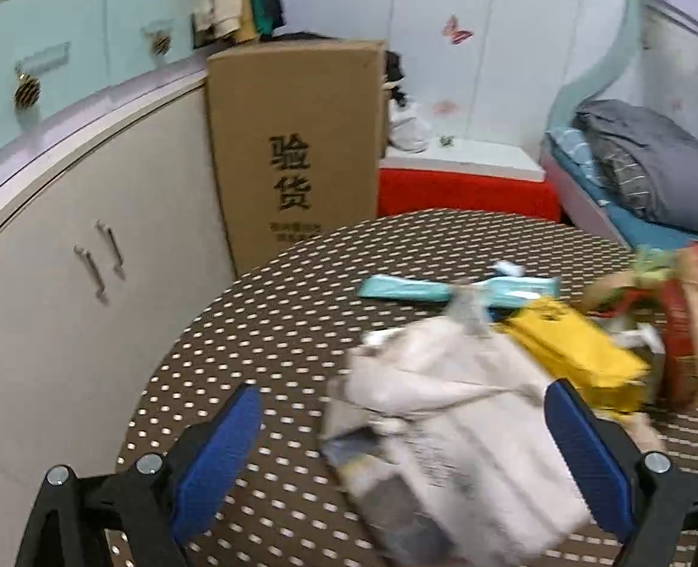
Q: Point (676,112) — depth? Report lengths in inches.
A: ~46.3 inches
Q: Which is closest to the camera between point (619,174) and point (163,410)?
A: point (163,410)
Q: If I'm looking through this camera, how far away is point (653,457)? Report lengths in inches.
A: ~2.2 inches
Q: Seen from the camera, which is farther off, point (502,187) or point (165,85)?
A: point (502,187)
